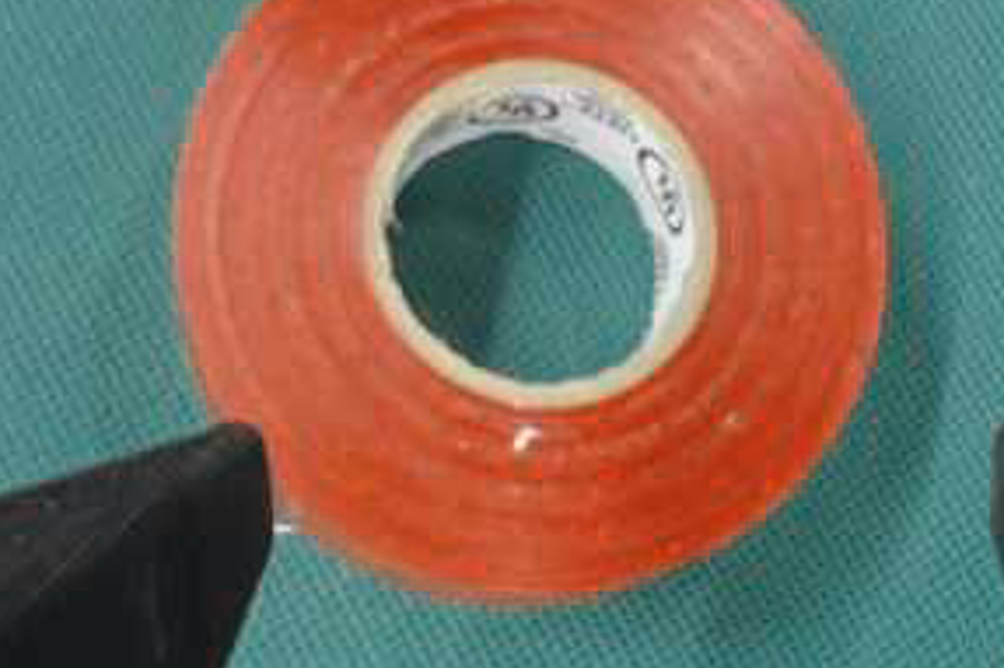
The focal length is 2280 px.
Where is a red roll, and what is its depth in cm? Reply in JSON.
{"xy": [564, 19], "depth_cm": 23.8}
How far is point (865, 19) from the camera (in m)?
0.27
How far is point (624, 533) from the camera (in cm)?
23.0
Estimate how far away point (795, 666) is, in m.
0.25
